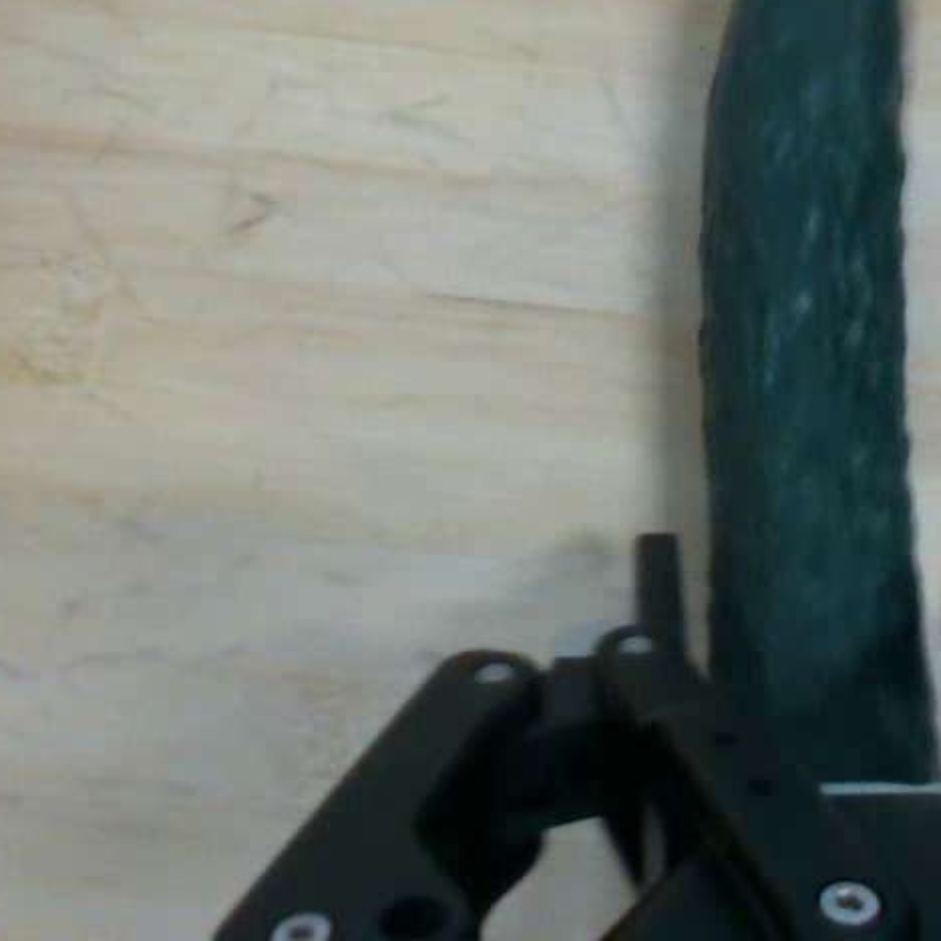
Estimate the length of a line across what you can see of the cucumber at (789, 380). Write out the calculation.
Physical size ≈ 3.3 cm
Endpoints: (703, 385), (903, 375)
Apparent size = √((903 − 703)² + (385 − 375)²) = 200 px
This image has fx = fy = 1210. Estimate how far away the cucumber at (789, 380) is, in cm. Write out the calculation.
Distance = focal length × physical size ÷ apparent size = 1210 × 3.3 ÷ 200 = 20.0 cm
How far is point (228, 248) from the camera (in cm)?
23.0
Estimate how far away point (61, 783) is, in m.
0.209
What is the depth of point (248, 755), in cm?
21.1
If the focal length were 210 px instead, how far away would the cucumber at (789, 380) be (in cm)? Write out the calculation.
Distance = focal length × physical size ÷ apparent size = 210 × 3.3 ÷ 200 = 3.5 cm
